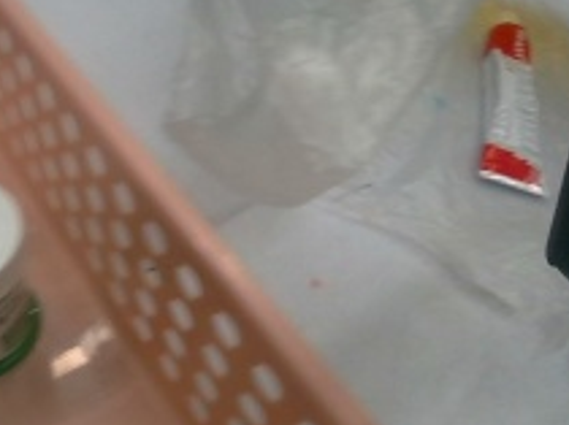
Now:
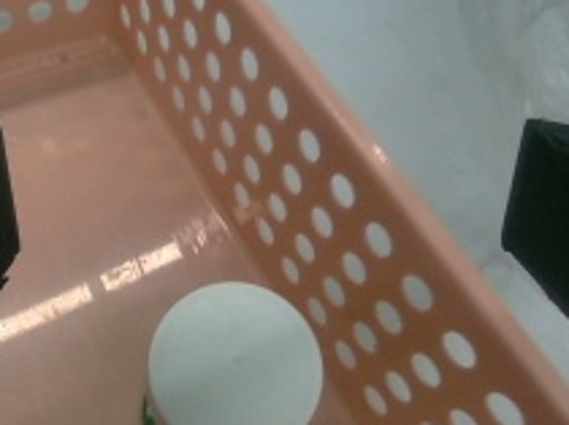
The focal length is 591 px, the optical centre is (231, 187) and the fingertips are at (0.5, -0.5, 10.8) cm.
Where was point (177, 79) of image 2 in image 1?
out of view
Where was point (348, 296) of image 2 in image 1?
[102, 231]
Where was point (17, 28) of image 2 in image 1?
out of view
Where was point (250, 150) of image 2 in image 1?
[29, 129]
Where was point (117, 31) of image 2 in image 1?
out of view
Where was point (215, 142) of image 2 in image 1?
[5, 121]
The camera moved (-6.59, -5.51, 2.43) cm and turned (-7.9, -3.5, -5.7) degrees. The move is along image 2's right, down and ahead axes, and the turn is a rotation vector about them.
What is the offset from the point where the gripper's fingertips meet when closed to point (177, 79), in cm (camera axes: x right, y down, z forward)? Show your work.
Match in image 1: out of view, so can't triangulate
Depth by eye ≈ 20.8 cm
Right of the camera = (x - centre x) · depth / focal length = (177 - 231) · 20.8 / 591 = -1.9 cm
Down from the camera = (y - centre y) · depth / focal length = (79 - 187) · 20.8 / 591 = -3.8 cm
Offset = (right, down, depth) - fingertips = (-1.9, -3.8, 20.8) - (0.5, -0.5, 10.8) = (-2.4, -3.3, 10.0) cm
Would the fingertips close on that exact spot? no
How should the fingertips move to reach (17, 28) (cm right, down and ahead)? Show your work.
Match in image 1: out of view, so can't triangulate
Depth by eye ≈ 22.2 cm
Right of the camera = (x - centre x) · depth / focal length = (17 - 231) · 22.2 / 591 = -8.0 cm
Down from the camera = (y - centre y) · depth / focal length = (28 - 187) · 22.2 / 591 = -6.0 cm
Offset = (right, down, depth) - fingertips = (-8.0, -6.0, 22.2) - (0.5, -0.5, 10.8) = (-8.5, -5.5, 11.4) cm
Would the fingertips close on that exact spot? no
